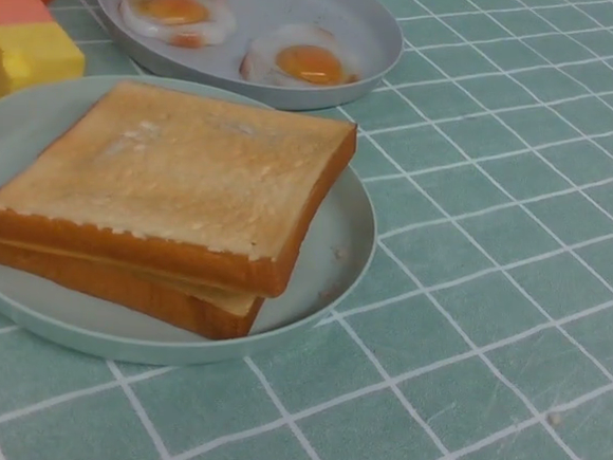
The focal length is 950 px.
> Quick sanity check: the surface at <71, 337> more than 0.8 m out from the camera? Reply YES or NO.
NO
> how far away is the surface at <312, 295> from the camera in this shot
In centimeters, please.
42 cm
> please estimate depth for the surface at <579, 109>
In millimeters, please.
669 mm
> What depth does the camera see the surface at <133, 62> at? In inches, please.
22 in
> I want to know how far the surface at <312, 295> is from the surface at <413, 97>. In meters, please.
0.25 m
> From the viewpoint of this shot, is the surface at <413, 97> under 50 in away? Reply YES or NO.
YES
